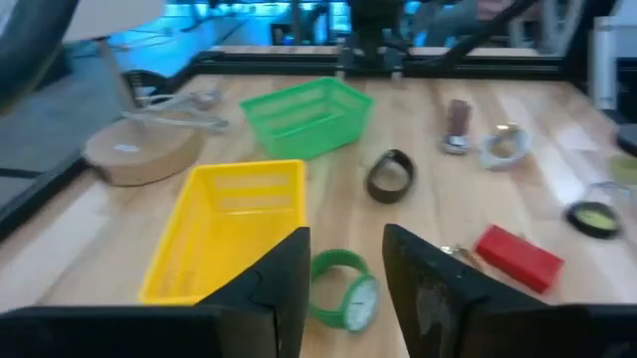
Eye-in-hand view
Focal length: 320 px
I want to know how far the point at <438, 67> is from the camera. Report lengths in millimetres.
605 mm
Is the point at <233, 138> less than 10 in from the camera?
No
